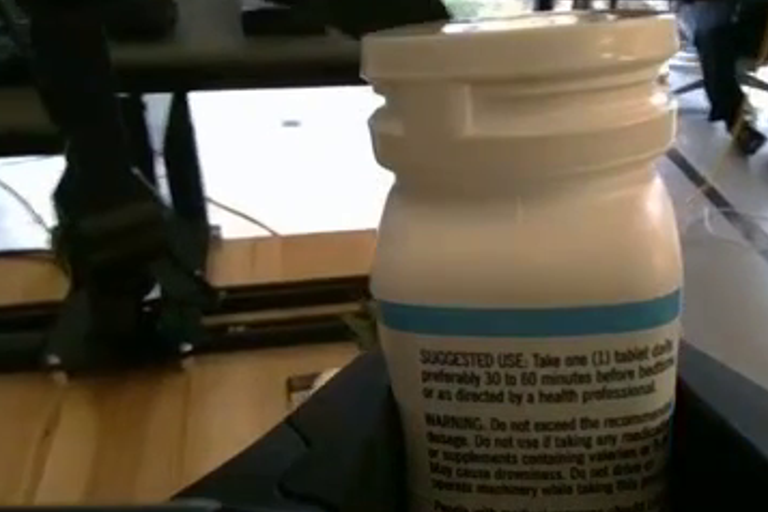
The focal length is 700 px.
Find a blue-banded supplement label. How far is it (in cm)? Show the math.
Pixel: (534, 388)
Opposite edges: (409, 467), (667, 458)
Size in pixels = √((667 − 409)² + (467 − 458)²) = 258 px
Physical size ≈ 3.0 cm
Depth = focal length × physical size / size in pixels = 700 × 3.0 / 258 = 8.1 cm
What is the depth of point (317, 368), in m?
0.621
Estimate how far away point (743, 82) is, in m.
2.847
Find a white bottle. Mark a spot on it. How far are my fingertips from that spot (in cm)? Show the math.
Where the fingertips would meet: at (526, 360), depth ≈ 10.9 cm
White bottle: at (528, 274), depth ≈ 7.3 cm
Ahead = object depth − fingertip depth = 7.3 − 10.9 = -3.6 cm
Right of the fingertips ≈ -0.3 cm
Down from the fingertips ≈ -1.5 cm
Total distance = √(ahead² + right² + down²) = √((-3.6)² + (-0.3)² + (-1.5)²) = 3.9 cm
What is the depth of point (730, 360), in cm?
187.8
